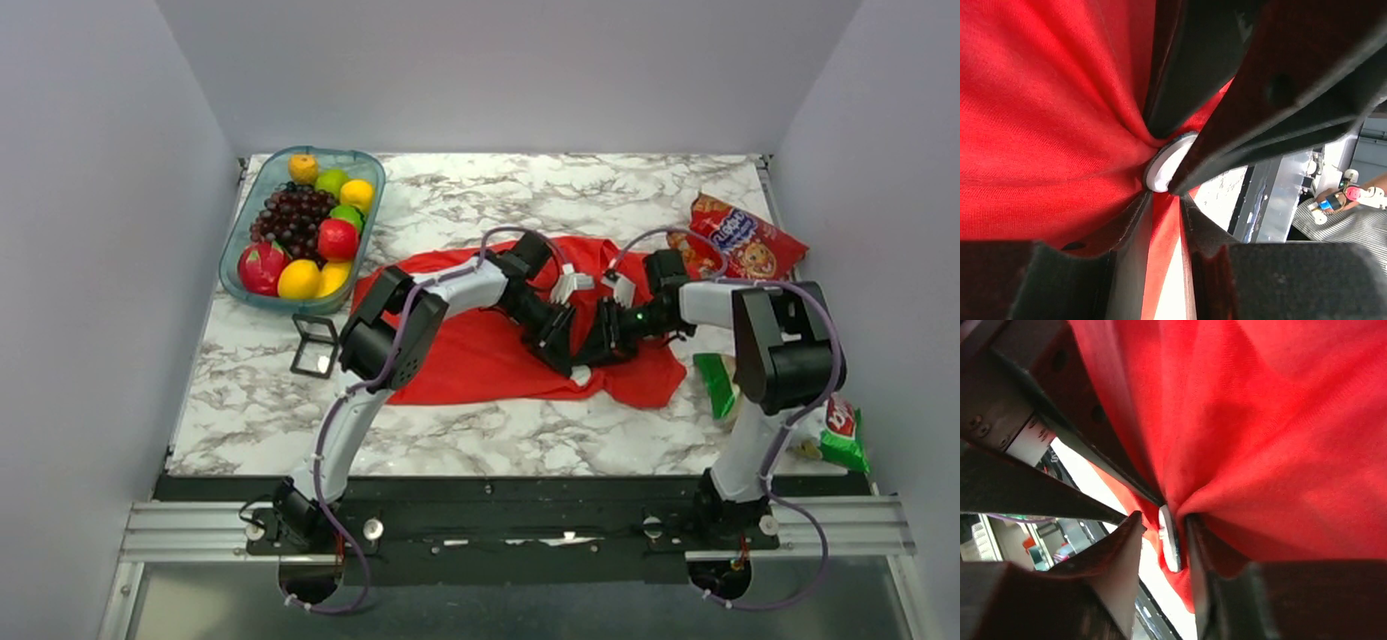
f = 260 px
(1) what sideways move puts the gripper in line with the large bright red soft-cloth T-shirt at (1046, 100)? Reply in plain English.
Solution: It comes to 3 cm to the left.
